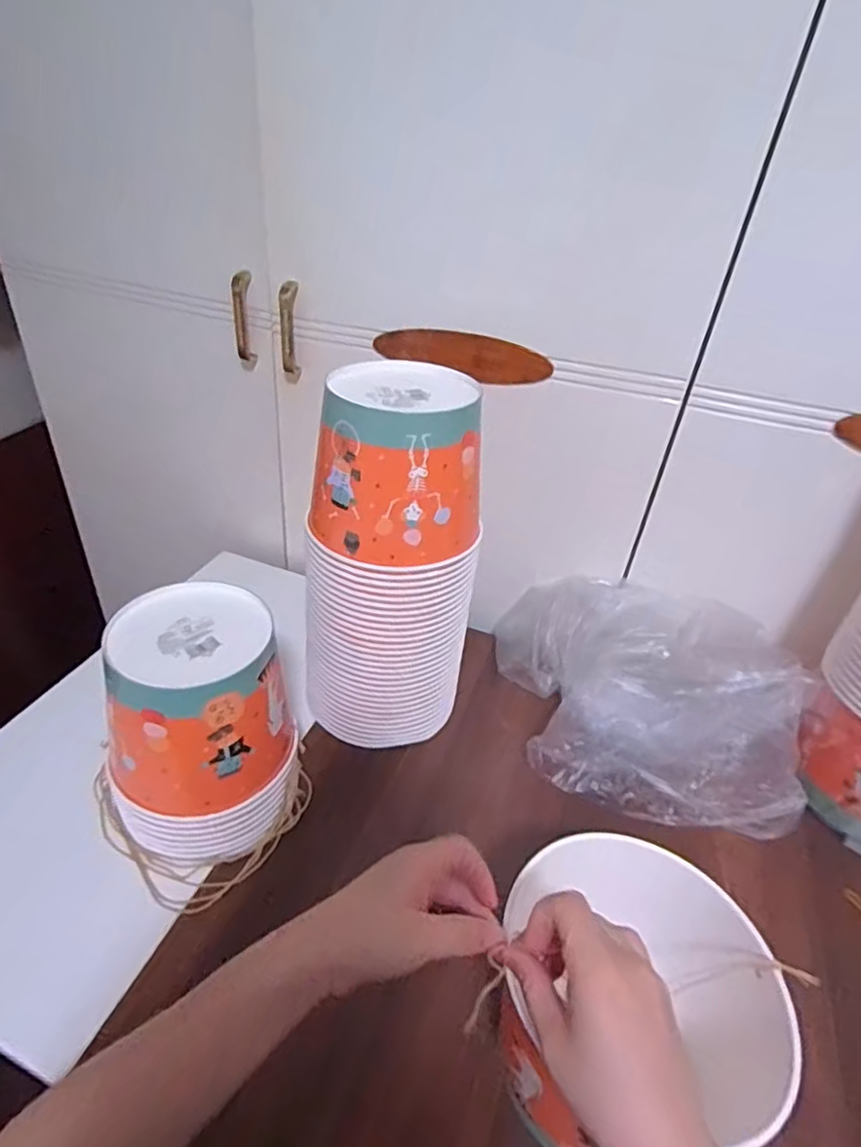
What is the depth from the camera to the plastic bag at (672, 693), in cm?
63.3
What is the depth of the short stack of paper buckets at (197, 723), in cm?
53.2
